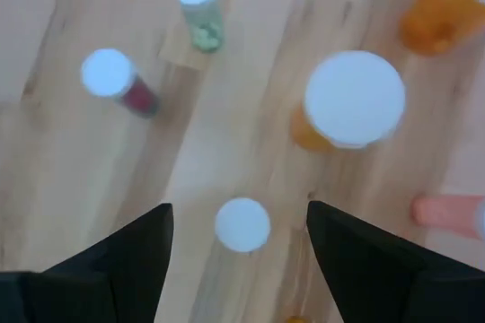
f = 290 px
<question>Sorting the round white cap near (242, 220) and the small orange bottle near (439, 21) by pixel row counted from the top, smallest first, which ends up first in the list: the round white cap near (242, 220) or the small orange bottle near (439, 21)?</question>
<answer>The small orange bottle.</answer>
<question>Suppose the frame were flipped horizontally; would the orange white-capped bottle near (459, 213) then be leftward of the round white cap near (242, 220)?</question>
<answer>Yes.</answer>
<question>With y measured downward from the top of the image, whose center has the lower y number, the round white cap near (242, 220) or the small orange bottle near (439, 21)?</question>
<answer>The small orange bottle.</answer>
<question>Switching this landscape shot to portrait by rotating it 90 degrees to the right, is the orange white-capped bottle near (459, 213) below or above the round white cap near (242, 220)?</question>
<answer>Below.</answer>
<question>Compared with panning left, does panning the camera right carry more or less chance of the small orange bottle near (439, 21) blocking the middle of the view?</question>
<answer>More.</answer>
